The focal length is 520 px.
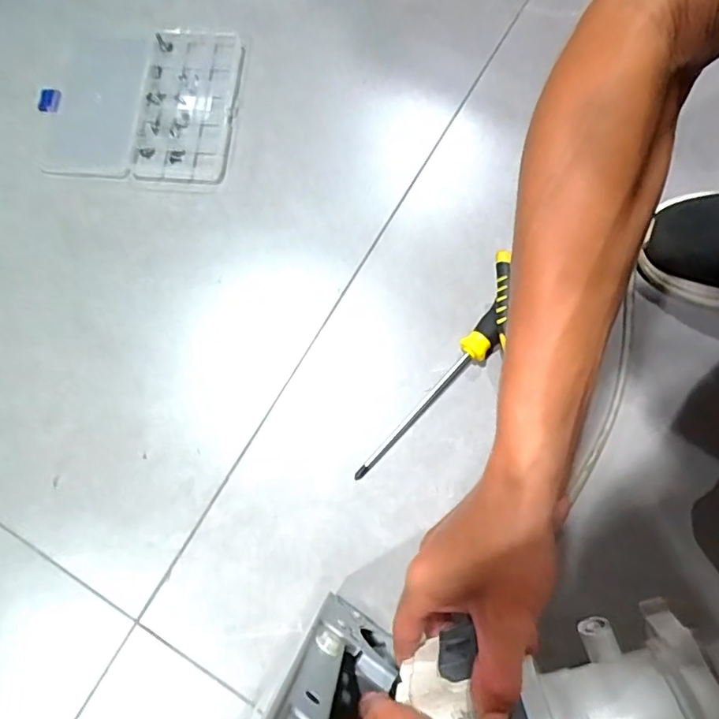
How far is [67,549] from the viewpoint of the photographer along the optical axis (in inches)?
17.87

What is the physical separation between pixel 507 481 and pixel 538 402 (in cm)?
4.0

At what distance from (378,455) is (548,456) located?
237mm

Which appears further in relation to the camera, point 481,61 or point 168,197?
point 481,61

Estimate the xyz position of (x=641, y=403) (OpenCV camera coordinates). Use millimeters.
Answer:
(249, 39, 462)

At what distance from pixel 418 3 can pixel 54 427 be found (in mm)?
600

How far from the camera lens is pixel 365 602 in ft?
1.428

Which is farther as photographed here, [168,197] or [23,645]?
[168,197]

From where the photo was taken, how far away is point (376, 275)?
1.654 feet

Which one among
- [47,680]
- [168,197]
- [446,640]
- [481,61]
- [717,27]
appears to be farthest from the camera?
[481,61]

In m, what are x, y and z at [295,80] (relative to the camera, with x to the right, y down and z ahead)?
(-0.070, -0.302, 0.566)

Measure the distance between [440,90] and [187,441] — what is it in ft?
1.568

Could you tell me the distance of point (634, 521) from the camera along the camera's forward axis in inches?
17.59

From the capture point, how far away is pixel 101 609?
441mm

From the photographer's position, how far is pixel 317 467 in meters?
0.460

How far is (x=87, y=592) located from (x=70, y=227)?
344 millimetres

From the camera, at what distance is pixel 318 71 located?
57.7 centimetres

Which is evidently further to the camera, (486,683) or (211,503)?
(211,503)

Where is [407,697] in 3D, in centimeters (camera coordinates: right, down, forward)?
(2.5, 17.1, 26.5)

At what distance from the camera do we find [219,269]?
0.514 m

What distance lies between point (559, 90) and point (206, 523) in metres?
0.410

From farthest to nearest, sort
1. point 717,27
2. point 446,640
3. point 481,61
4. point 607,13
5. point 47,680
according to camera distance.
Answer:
1. point 481,61
2. point 47,680
3. point 446,640
4. point 607,13
5. point 717,27

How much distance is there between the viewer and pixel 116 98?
0.563 metres
